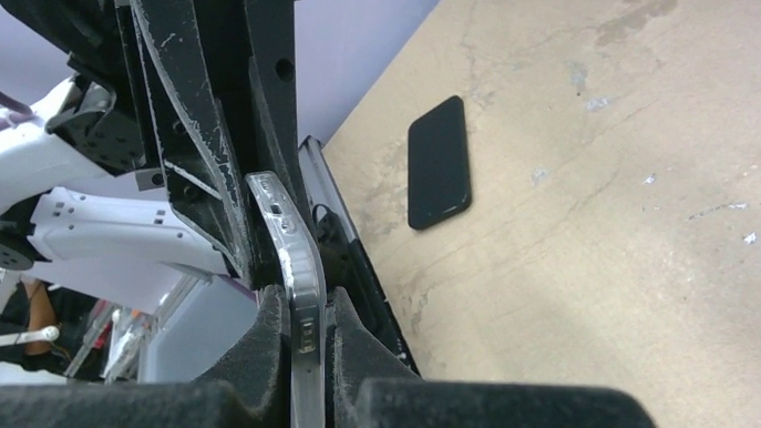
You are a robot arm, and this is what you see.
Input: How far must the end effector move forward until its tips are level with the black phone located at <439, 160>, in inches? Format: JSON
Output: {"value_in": 11.4}
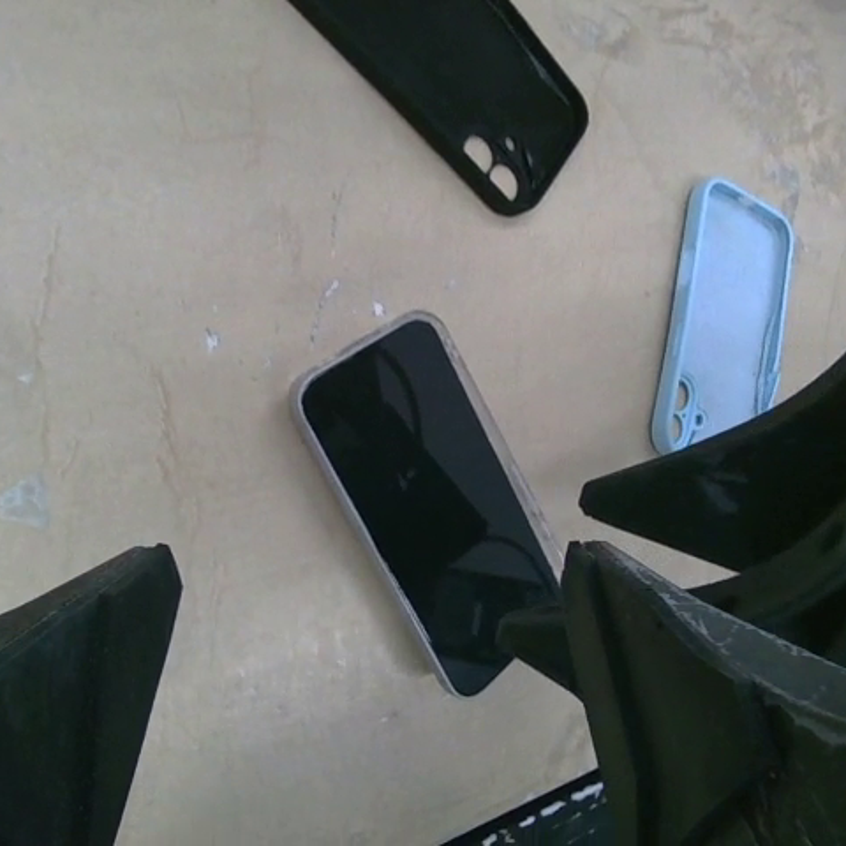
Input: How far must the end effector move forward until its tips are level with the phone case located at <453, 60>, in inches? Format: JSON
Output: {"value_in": 10.2}
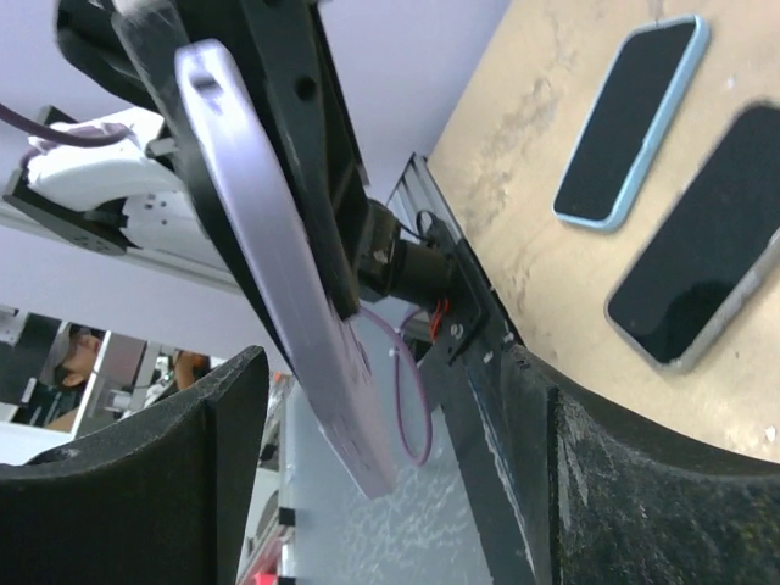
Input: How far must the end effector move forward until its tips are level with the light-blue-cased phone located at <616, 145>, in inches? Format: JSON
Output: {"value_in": 9.6}
